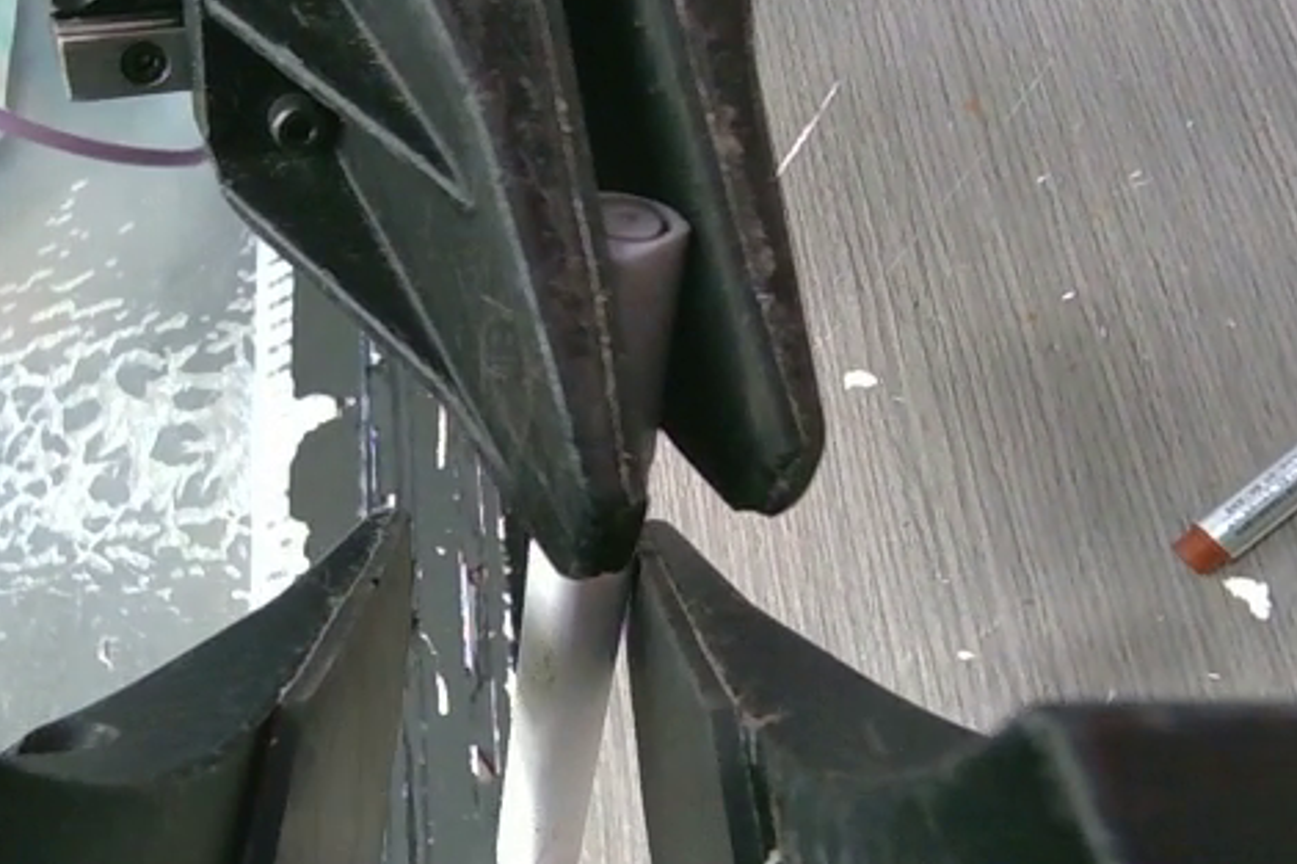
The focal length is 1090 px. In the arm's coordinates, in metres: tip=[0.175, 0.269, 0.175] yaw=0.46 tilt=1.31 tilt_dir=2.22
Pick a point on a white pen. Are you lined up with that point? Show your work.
White pen: at (575, 619)
Where the gripper would land if lowered straight down: (887, 677)
Error right in the picture ≈ 0.015 m (as if seen from straight overhead; perspective puts the point's pixel left of the landing spot)
Error up in the picture ≈ -0.014 m (as if seen from straight overhead; perspective puts the point's pixel above the landing spot)
Picture right, in the arm's axes = (cos(yaw), sin(yaw)) = (cos(0.46), sin(0.46)) = (0.896, 0.444)
Picture up, in the arm's axes = (-sin(yaw), cos(yaw)) = (-0.444, 0.896)
Move = error right * picture right + error up * picture up = 0.015 * (0.896, 0.444) + (-0.014) * (-0.444, 0.896) = (0.020, -0.006) m
New position = tip + move = (0.175, 0.269) + (0.020, -0.006) = (0.195, 0.263) m
Distance to move = sqrt(0.020^2 + (-0.006)^2) = 0.021 m
Lined up (within 0.02 m)? 0.021 >= 0.02, so no
